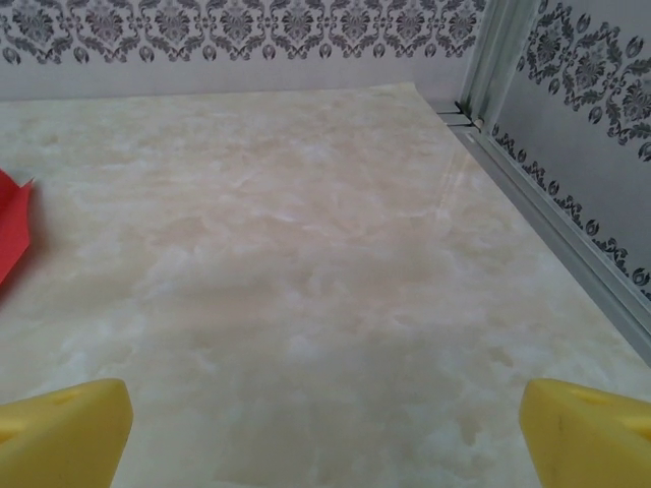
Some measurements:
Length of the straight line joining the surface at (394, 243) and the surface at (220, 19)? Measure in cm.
Roughly 26.6 cm.
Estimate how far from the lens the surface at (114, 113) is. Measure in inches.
Roughly 14.4 in.
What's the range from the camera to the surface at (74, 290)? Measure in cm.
Roughly 22.6 cm.
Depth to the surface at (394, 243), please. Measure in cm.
Roughly 27.6 cm.
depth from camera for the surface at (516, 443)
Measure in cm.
Roughly 18.6 cm.
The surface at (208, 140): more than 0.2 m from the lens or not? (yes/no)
Yes.
